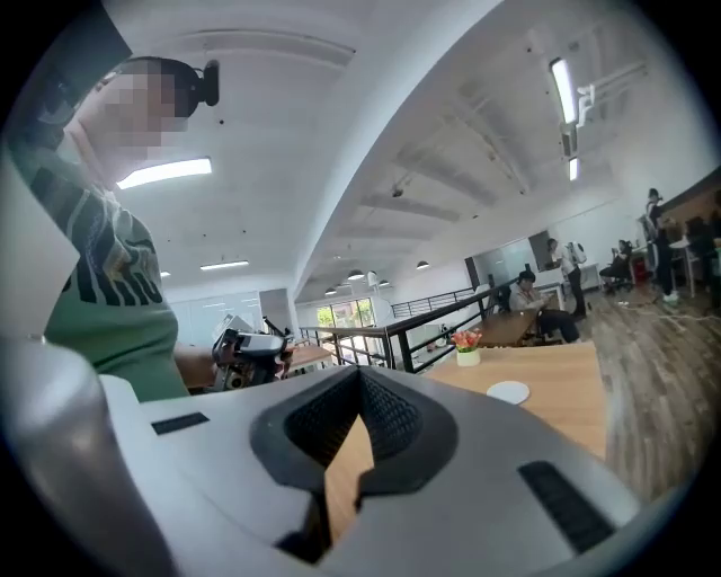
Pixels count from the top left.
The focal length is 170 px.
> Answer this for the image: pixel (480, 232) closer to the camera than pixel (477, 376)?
No.
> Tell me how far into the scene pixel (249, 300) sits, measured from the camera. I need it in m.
4.63
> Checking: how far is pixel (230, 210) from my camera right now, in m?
2.94
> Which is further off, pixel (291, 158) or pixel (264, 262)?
pixel (264, 262)
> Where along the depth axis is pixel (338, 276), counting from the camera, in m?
7.49
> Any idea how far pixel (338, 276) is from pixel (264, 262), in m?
3.23
